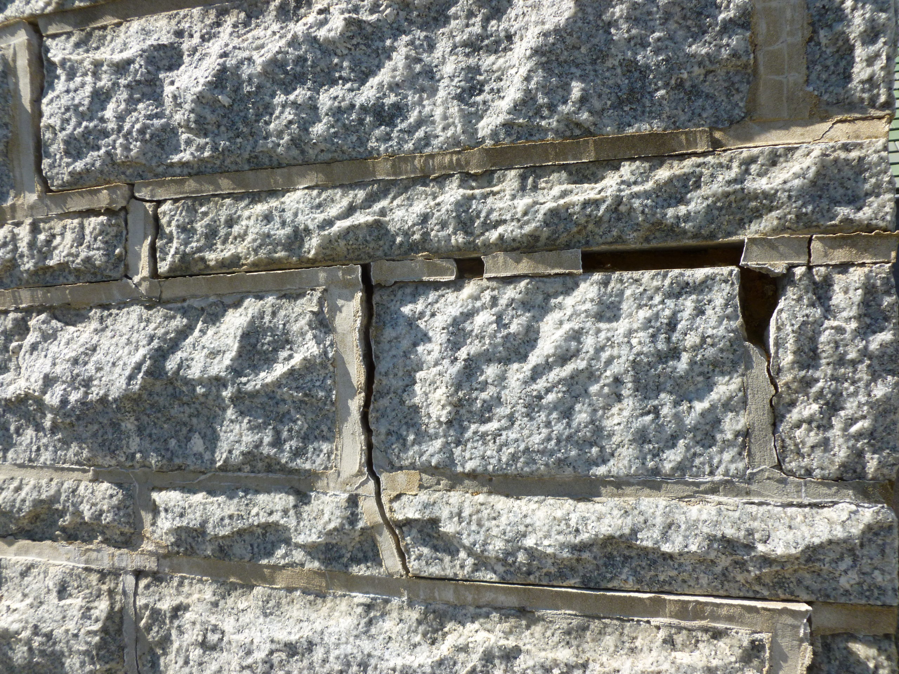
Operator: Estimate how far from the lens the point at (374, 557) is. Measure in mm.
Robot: 1102 mm
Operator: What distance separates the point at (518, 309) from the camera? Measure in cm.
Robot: 103.6 cm
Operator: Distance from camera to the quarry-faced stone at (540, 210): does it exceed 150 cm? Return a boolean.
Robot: false
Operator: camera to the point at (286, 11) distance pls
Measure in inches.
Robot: 43.4 in
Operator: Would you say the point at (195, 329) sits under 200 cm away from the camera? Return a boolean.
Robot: true
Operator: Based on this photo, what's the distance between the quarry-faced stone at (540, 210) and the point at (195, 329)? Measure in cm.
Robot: 47.7 cm
